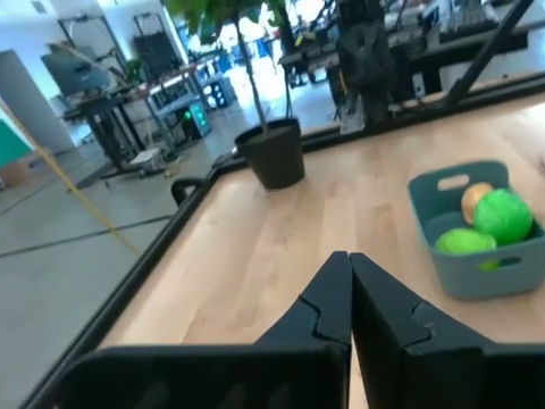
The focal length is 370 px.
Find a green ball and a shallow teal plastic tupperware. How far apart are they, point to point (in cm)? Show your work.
Green ball: at (503, 215), depth: about 32.6 cm
Shallow teal plastic tupperware: at (470, 283), depth: about 30.8 cm
Offset across the image: about 6.8 cm
Depth offset = 32.6 - 30.8 = 1.8 cm
Straight-line distance = sqrt(offset across the image^2 + depth offset^2) = sqrt(6.8^2 + 1.8^2) = 7.0 cm
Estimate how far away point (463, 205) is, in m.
0.397
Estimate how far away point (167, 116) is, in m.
4.896
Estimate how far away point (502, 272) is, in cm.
30.1
